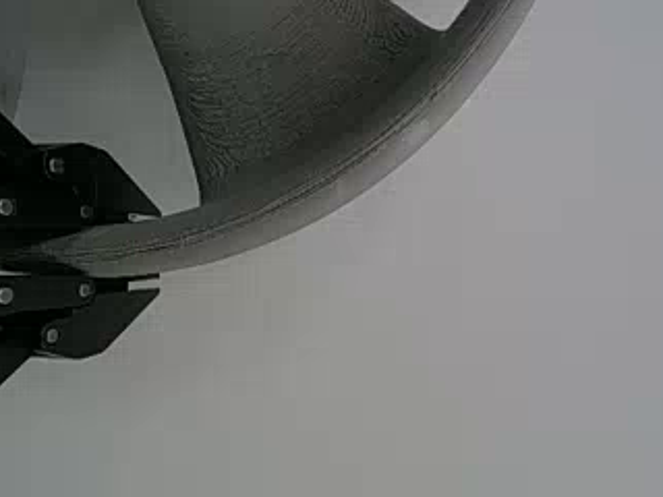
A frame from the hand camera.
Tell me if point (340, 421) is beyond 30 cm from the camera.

no

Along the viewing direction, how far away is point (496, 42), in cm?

Its depth is about 11.0 cm.

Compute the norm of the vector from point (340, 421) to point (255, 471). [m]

It comes to 0.051 m.

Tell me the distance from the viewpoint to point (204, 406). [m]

The depth is 0.226 m.

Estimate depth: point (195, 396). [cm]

Roughly 22.6 cm from the viewpoint.

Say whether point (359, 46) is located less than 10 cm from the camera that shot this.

no

